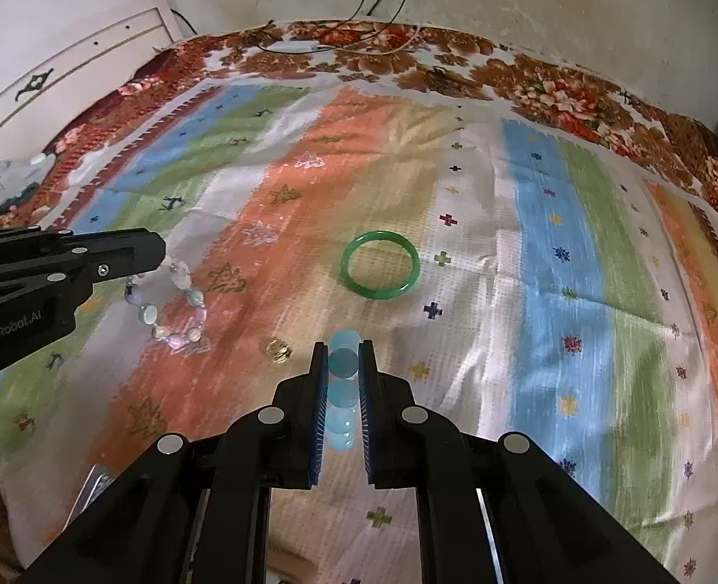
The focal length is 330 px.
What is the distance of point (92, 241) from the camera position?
0.325ft

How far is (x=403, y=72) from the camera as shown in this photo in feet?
2.022

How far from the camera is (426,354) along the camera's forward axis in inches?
10.08

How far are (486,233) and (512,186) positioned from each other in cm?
11.3

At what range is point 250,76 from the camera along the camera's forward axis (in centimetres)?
62.7

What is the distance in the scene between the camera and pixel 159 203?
0.362 metres

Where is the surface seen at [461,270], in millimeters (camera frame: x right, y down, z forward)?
(98, -20, 302)

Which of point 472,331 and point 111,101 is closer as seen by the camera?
point 472,331

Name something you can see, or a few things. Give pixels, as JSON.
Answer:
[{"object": "small gold ring", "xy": [279, 349]}, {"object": "mixed pastel bead bracelet", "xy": [174, 306]}]

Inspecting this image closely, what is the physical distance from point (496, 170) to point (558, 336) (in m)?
0.250

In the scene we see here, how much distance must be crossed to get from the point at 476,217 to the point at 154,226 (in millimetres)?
380

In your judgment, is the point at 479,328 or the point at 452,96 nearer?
the point at 479,328

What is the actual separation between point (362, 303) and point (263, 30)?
1.005m

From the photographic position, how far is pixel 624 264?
0.317 metres

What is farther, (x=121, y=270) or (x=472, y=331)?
(x=472, y=331)

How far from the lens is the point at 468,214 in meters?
0.346

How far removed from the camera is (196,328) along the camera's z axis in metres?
0.263

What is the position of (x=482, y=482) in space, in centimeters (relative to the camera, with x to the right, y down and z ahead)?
(3.0, 4.6, 6.5)
